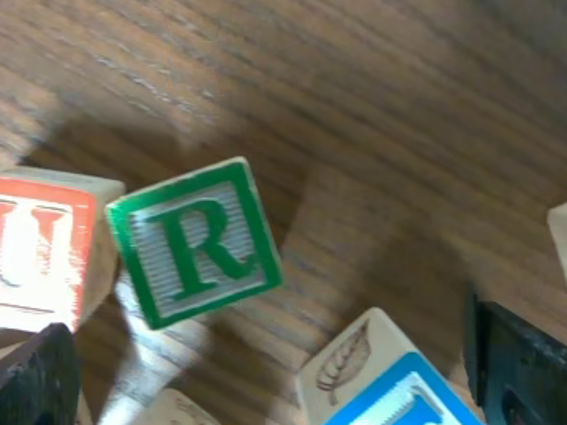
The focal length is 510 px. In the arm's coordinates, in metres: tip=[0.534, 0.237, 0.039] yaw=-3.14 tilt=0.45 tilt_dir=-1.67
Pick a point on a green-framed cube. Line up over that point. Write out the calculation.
Green-framed cube: pixel (190, 226)
Going straight down, the gripper lands at: (252, 304)
Offset right in the picture ≈ -0.014 m
Offset up in the picture ≈ 0.023 m
Picture right, in the arm's axes = (cos(yaw), sin(yaw)) = (cos(-3.14), sin(-3.14)) = (-1.000, -0.002)
Picture up, in the arm's axes = (-sin(yaw), cos(yaw)) = (0.002, -1.000)
Move = offset right * picture right + offset up * picture up = -0.014 * (-1.000, -0.002) + 0.023 * (0.002, -1.000) = (0.014, -0.023) m
Goal = tip + move = (0.534, 0.237) + (0.014, -0.023) = (0.548, 0.214) m
Distance to move = sqrt(0.014^2 + (-0.023)^2) = 0.027 m
Already lined up (within 0.02 m)? 0.027 >= 0.02, so no
